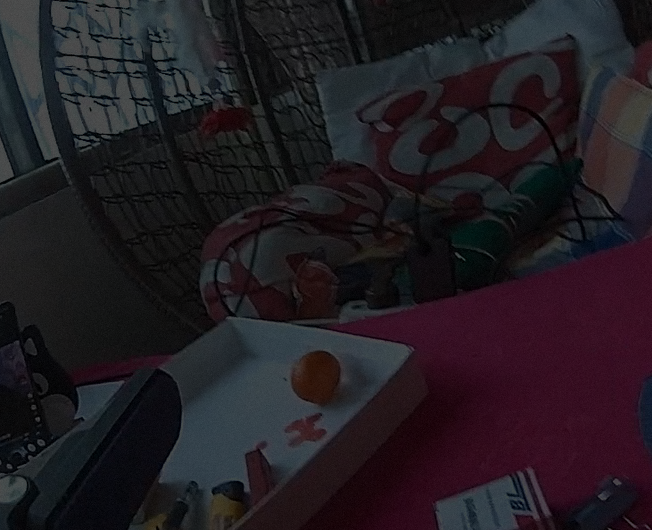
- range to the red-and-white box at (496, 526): 20.8 centimeters
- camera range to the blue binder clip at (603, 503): 20.5 centimeters
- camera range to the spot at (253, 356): 54.2 centimeters
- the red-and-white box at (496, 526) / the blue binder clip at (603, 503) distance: 5.0 centimeters
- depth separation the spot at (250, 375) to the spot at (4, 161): 37.9 centimeters
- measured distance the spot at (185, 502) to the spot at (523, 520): 23.9 centimeters
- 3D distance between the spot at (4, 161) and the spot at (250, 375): 71.1 centimeters
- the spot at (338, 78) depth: 99.1 centimeters
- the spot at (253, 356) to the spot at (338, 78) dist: 63.3 centimeters
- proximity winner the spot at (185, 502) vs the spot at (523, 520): the spot at (523, 520)
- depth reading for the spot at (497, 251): 57.4 centimeters
